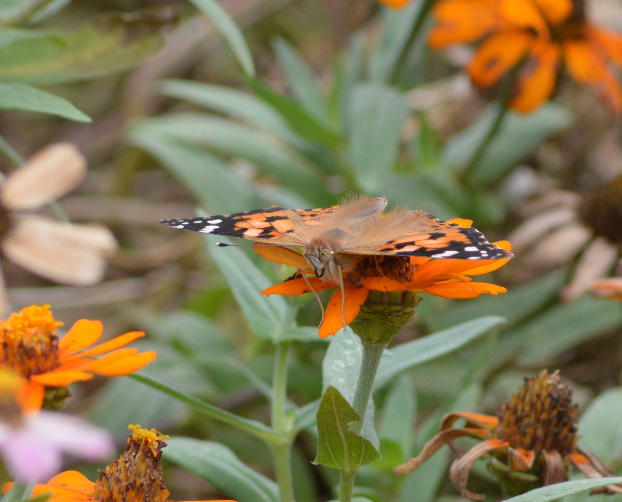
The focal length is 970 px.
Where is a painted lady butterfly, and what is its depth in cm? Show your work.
Location: (349, 234)
Edges: (160, 221), (511, 254)
Size in the image = √((511 − 160)² + (254 − 221)²) = 353 px
Real size ≈ 5.7 cm
Depth = focal length × real size ÷ size in the image = 970 × 5.7 ÷ 353 = 15.7 cm
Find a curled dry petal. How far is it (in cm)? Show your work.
Location: (438, 445)
Edges: (395, 469), (486, 430)
Size in the image = √((486 − 395)² + (469 − 430)²) = 99 px
Real size ≈ 1.6 cm
Depth = focal length × real size ÷ size in the image = 970 × 1.6 ÷ 99 = 15.7 cm
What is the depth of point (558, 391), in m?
0.163
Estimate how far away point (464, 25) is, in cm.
24.4
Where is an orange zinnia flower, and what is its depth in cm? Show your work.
Location: (388, 280)
Edges: (263, 291), (507, 261)
Size in the image = √((507 − 263)² + (291 − 261)²) = 246 px
Real size ≈ 3.7 cm
Depth = focal length × real size ÷ size in the image = 970 × 3.7 ÷ 246 = 14.6 cm
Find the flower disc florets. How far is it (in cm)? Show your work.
Location: (540, 417)
Edges: (511, 446), (568, 387)
Size in the image = √((568 − 511)² + (446 − 387)²) = 82 px
Real size ≈ 1.4 cm
Depth = focal length × real size ÷ size in the image = 970 × 1.4 ÷ 82 = 16.6 cm
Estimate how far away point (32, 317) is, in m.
0.131
